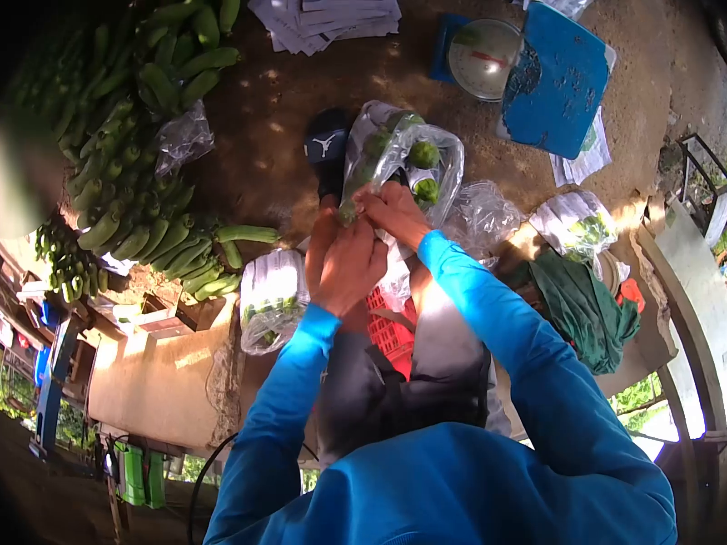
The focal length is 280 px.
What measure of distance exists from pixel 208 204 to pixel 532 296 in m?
1.404

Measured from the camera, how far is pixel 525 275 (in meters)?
1.130

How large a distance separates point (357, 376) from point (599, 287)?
3.370 ft

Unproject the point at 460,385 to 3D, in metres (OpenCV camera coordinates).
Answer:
(0.151, 0.177, 0.394)

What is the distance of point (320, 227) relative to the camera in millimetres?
606

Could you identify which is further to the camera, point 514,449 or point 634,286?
point 634,286

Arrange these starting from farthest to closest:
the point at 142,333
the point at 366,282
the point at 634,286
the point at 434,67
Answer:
the point at 142,333 > the point at 634,286 > the point at 434,67 > the point at 366,282

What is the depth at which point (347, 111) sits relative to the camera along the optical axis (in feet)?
2.076

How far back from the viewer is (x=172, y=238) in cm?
69.9

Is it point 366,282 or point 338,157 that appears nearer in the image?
point 366,282

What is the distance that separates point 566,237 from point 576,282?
313 millimetres

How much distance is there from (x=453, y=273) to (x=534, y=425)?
208 mm

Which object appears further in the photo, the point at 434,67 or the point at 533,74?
the point at 434,67

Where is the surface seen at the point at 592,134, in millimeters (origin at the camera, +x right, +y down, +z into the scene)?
(775, -498, 627)

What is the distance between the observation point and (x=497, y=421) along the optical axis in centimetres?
40.8

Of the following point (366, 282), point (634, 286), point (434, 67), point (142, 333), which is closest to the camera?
point (366, 282)

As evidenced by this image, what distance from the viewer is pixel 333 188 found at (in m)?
0.659

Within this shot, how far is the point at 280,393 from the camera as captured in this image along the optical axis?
323mm

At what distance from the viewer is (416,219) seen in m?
0.369

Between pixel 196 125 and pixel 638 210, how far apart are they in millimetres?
1828

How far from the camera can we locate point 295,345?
0.356 meters

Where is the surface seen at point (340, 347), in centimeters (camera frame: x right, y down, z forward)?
(-4.0, 12.3, 44.7)

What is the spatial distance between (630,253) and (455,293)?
143.7cm
